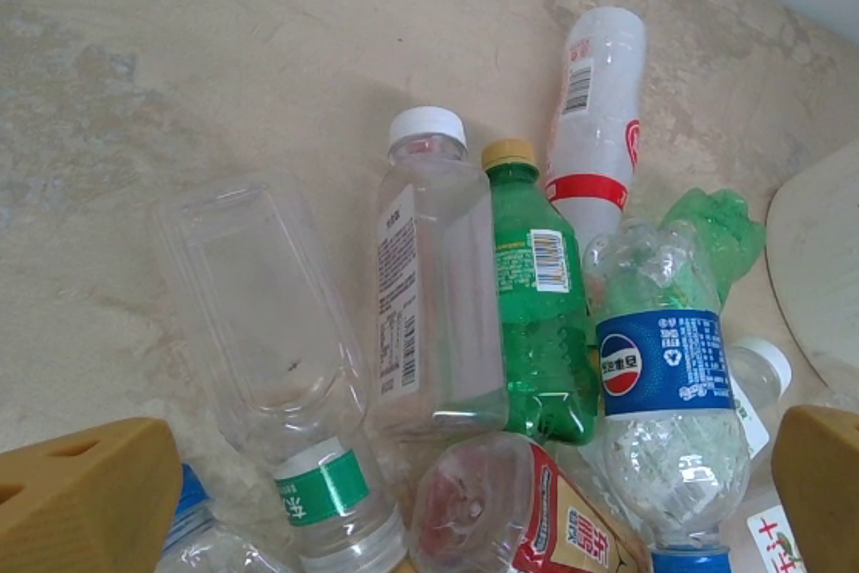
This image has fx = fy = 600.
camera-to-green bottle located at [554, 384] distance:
269 mm
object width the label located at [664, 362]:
53 mm
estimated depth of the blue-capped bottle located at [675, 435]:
242 mm
